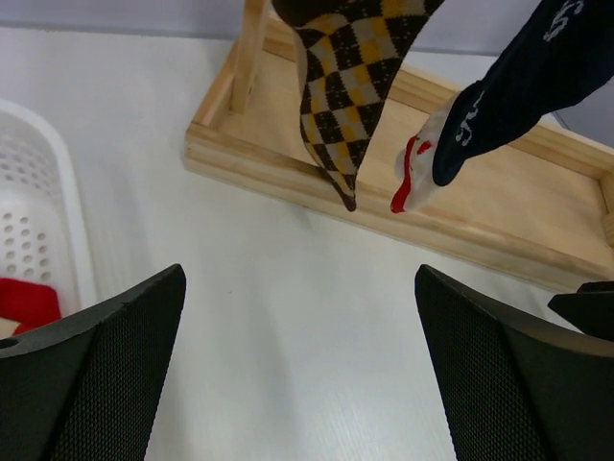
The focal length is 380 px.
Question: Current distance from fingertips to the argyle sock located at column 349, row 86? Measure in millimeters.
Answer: 148

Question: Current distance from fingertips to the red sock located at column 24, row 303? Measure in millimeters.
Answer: 211

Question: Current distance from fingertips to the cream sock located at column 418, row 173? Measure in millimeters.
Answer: 126

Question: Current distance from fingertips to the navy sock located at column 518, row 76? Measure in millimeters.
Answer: 132

